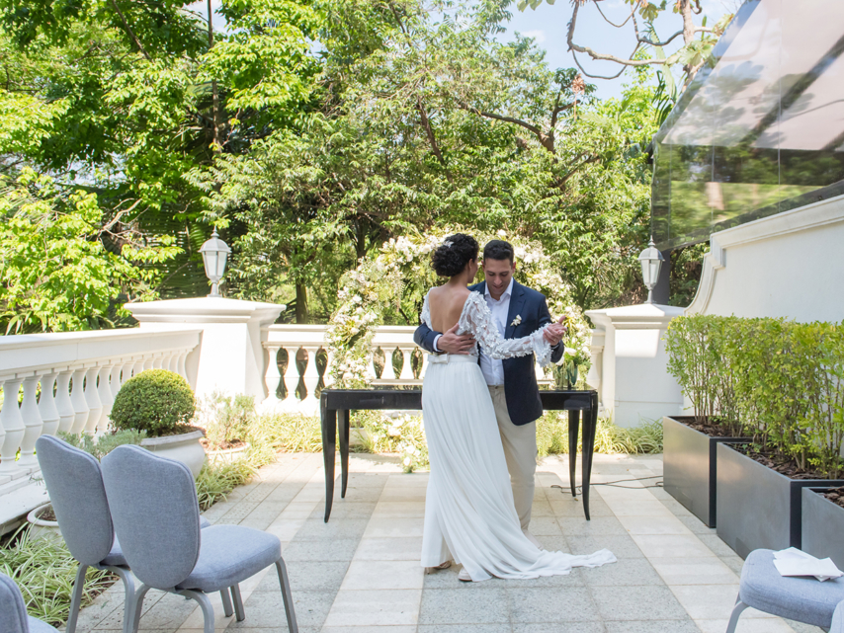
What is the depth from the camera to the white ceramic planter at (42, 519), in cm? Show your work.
Edges: (45, 502), (57, 541)
True span across the view ≈ 20.9 cm
Apparent span = √((57 - 45)² + (541 - 502)²) = 41 px
Focal length ≈ 680 px
Depth = focal length · true span / apparent span = 680 · 20.9 / 41 = 346.6 cm
